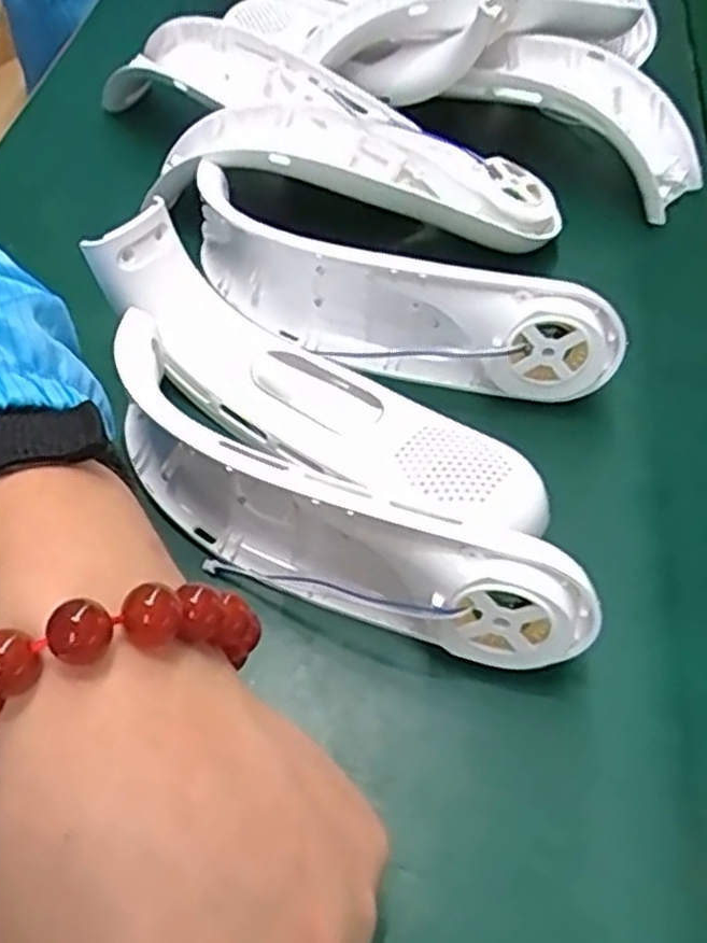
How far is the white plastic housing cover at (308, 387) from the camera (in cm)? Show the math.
Opposite edges: (104, 234), (535, 535)
Physical span ≈ 19.9 cm
Span in pixels = √((535 − 104)² + (535 − 234)²) = 526 px
Focal length ≈ 820 px
Depth = focal length × physical span / span in pixels = 820 × 19.9 / 526 = 31.0 cm
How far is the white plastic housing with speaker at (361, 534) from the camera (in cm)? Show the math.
Opposite edges: (113, 352), (601, 631)
Physical span ≈ 18.7 cm
Span in pixels = √((601 − 113)² + (631 − 352)²) = 562 px
Depth = focal length × physical span / span in pixels = 820 × 18.7 / 562 = 27.3 cm
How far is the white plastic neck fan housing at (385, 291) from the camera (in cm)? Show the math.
Opposite edges: (201, 237), (615, 375)
Physical span ≈ 18.0 cm
Span in pixels = √((615 − 201)² + (375 − 237)²) = 436 px
Depth = focal length × physical span / span in pixels = 820 × 18.0 / 436 = 33.9 cm
